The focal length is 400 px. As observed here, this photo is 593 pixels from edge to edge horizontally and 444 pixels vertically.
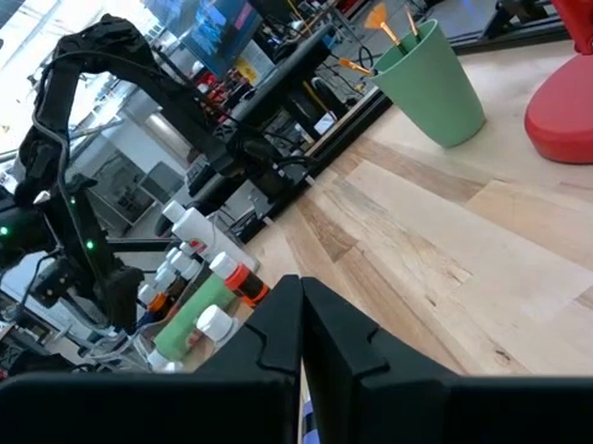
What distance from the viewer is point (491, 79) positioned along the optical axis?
536 millimetres

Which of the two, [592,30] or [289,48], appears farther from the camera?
[289,48]

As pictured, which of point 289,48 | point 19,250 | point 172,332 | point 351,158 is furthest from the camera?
point 289,48

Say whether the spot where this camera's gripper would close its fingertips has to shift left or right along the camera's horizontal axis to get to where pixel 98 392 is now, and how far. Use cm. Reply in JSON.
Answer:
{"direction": "left", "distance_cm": 1.9}

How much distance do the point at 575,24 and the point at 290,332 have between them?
349mm

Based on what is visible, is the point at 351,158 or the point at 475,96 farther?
the point at 351,158

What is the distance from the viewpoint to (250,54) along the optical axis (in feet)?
4.554

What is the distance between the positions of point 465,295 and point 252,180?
499 millimetres

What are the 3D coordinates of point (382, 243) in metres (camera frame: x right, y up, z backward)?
(0.091, -0.023, -0.440)

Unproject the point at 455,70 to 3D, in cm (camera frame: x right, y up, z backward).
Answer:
(16.3, 15.7, -43.0)

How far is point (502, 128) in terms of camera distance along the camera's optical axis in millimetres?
437

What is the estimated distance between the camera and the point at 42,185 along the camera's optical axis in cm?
46.9

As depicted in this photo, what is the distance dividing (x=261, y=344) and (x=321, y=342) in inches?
0.63

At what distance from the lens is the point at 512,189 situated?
1.184ft

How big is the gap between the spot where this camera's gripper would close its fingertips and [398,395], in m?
0.063

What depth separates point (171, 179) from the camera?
4884 mm

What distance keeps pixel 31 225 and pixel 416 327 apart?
43.6cm

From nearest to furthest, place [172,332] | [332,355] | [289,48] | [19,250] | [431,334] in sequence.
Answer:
[332,355], [431,334], [19,250], [172,332], [289,48]

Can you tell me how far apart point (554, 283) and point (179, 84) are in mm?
600

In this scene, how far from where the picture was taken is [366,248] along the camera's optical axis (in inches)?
17.95

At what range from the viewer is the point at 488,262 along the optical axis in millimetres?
320

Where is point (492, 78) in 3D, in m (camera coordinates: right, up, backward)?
(0.249, 0.184, -0.536)

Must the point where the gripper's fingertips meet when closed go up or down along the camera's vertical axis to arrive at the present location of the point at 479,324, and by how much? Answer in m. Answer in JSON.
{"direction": "down", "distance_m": 0.051}

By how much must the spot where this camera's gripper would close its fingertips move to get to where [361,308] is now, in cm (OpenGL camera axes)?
(5.8, -6.3, -27.6)

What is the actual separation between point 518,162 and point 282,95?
2.838 ft

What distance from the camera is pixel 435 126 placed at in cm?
46.1

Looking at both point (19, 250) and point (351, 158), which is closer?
point (19, 250)
